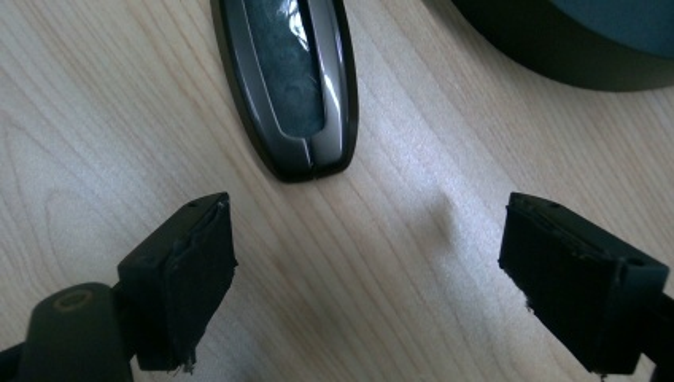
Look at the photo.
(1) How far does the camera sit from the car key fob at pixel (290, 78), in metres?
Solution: 0.104
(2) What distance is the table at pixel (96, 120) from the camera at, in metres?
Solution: 0.119
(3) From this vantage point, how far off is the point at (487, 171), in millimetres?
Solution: 123
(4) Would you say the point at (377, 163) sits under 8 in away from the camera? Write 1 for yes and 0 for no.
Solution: 1
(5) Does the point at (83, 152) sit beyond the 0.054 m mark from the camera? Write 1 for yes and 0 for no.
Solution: 1
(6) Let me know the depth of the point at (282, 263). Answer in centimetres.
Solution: 12.0
